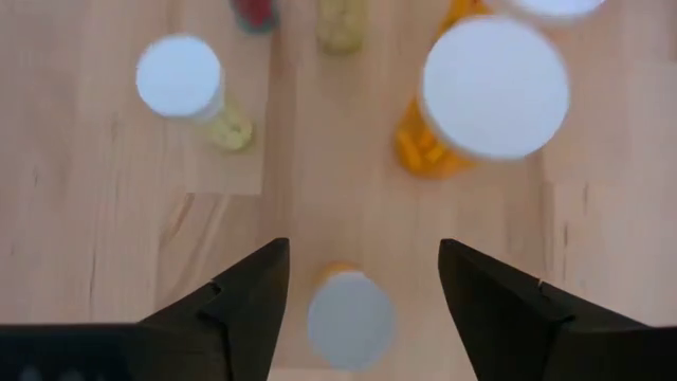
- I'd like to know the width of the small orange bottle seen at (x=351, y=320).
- about 0.027 m
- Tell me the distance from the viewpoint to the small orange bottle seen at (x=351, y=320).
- about 0.102 m
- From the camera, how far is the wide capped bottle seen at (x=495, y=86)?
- about 0.104 m
